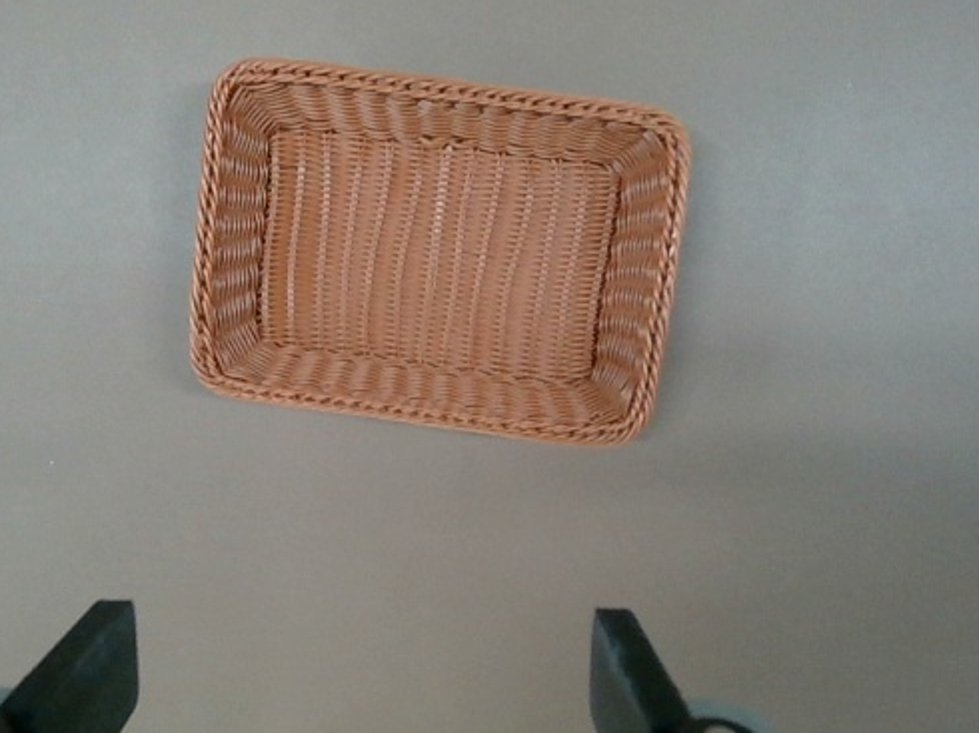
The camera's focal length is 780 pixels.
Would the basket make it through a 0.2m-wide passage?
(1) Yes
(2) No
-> 2
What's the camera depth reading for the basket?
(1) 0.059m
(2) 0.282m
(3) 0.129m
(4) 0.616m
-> 4
